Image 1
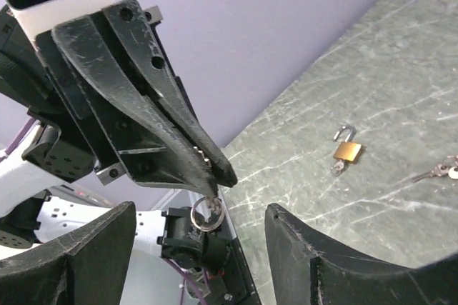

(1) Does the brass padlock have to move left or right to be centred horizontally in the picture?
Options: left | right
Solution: left
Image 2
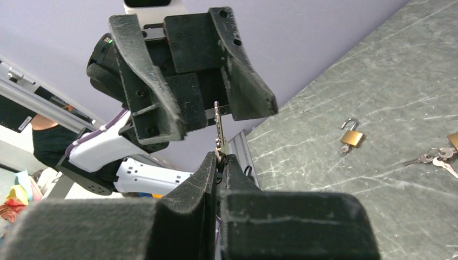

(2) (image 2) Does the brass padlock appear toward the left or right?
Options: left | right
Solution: right
